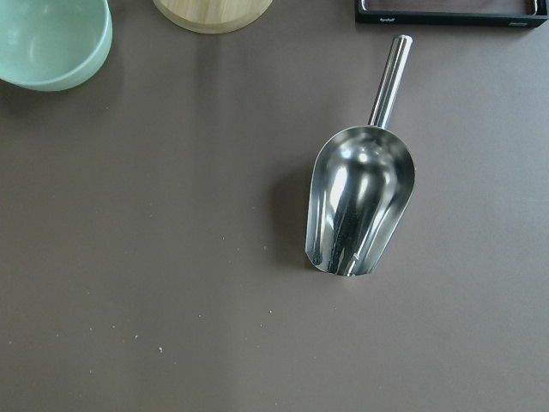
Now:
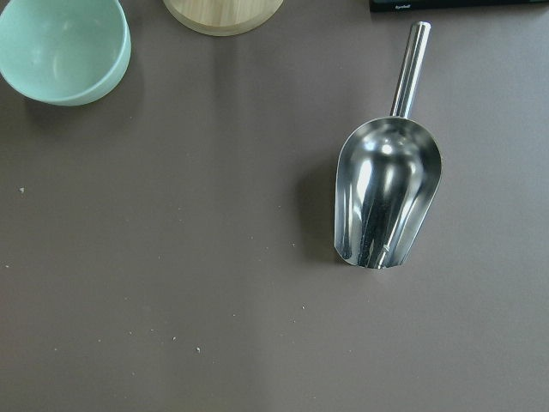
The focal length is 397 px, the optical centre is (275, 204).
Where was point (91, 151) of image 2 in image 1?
[63, 139]
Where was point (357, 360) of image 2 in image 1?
[321, 367]
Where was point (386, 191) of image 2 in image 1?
[359, 200]
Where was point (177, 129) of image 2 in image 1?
[155, 123]
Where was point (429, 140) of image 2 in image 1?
[404, 151]
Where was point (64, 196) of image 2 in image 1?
[31, 183]
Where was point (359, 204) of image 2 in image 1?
[332, 211]
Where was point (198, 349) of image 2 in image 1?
[160, 349]
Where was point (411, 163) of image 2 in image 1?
[385, 173]
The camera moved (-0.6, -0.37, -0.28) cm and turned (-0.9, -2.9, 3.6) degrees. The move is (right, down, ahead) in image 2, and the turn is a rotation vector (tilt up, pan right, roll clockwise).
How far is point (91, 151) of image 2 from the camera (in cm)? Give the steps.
In image 1: (63, 139)
Lens distortion: small
Corrected for the turn = (63, 139) rotated by (0.9, 2.9, -3.6) degrees = (84, 147)
Shift in x = 84 - 91 = -7 px, too small to triangulate
Estimated depth ~ 42.8 cm
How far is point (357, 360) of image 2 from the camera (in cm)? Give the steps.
In image 1: (321, 367)
Lens distortion: small
Corrected for the turn = (321, 367) rotated by (0.9, 2.9, -3.6) degrees = (351, 357)
Shift in x = 351 - 357 = -6 px, too small to triangulate
Estimated depth ~ 38.7 cm
